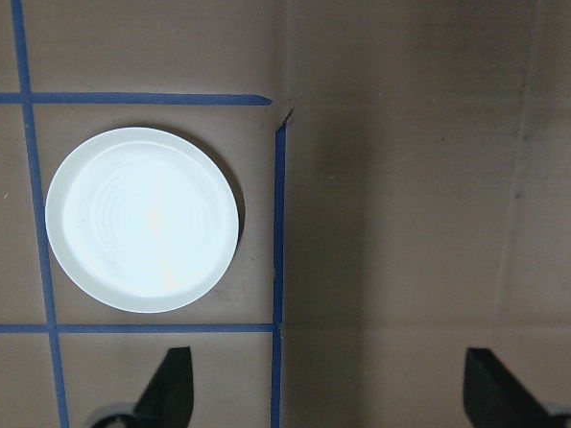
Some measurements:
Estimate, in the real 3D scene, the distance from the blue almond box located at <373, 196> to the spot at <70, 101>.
can't see any blue almond box
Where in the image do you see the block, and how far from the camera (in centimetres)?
block not found
